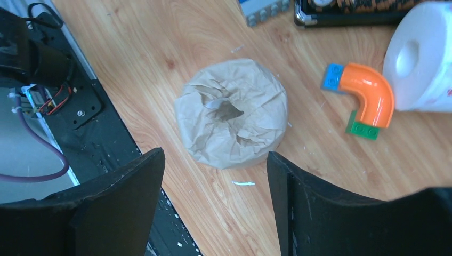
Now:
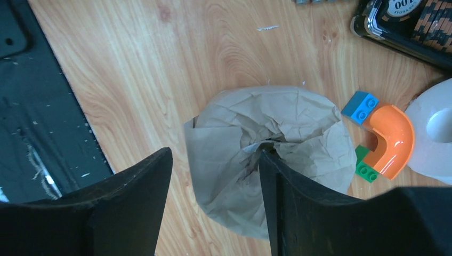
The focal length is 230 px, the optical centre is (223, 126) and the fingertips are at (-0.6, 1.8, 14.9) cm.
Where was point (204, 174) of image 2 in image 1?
[184, 127]
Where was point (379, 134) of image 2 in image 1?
[355, 91]
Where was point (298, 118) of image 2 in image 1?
[233, 75]
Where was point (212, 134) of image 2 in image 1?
[183, 101]
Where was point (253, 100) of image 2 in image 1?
[203, 74]
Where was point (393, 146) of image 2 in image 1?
[372, 96]
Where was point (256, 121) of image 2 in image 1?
[208, 86]
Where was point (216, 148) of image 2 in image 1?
[186, 109]
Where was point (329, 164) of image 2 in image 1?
[260, 96]
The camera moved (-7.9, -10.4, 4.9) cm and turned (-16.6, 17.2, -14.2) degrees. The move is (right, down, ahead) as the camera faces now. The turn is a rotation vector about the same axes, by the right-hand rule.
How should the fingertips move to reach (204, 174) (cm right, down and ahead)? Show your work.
Match in image 1: (184, 127)
Lens distortion: small
With the camera's turn undone = (184, 127) rotated by (16.6, -17.2, 14.2) degrees = (113, 34)
Disparity in y = 34 - 174 = -140 px
Pixels from centre = 34 - 126 = -92 px
Depth = (focal length × move down - pixels from centre × move ahead) / disparity = (230 × (-10.4) - (-92) × 4.9) / (-140) = (-2392 - (-450.8)) / (-140) = -1941.2 / (-140) = 13.9 cm
Right of the camera = (x - centre x) × depth / focal length = (204 - 223) × 13.9 / 230 = -1.1 cm
Down from the camera = (y - centre y) × depth / focal length = (174 - 126) × 13.9 / 230 = 2.9 cm
Offset = (right, down, depth) - fingertips = (-1.1, 2.9, 13.9) - (-0.6, 1.8, 14.9) = (-0.5, 1.1, -1.0) cm
Is that point where the fingertips would close? yes
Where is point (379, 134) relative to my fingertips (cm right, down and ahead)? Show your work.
Match in image 1: (355, 91)
Lens distortion: small
With the camera's turn undone = (355, 91) rotated by (16.6, -17.2, 14.2) degrees = (292, 52)
Disparity in x = 292 - 379 = -87 px
Pixels from centre = 292 - 223 = 69 px
Depth = (focal length × move right - pixels from centre × move ahead) / disparity = (230 × (-7.9) - 69 × 4.9) / (-87) = (-1817 - 338.1) / (-87) = -2155.1 / (-87) = 24.8 cm
Right of the camera ≈ 17.1 cm
Down from the camera ≈ 0.8 cm
Offset = (right, down, depth) - fingertips = (17.1, 0.8, 24.8) - (-0.6, 1.8, 14.9) = (17.7, -1.0, 9.9) cm
Is that point where the fingertips would close? no
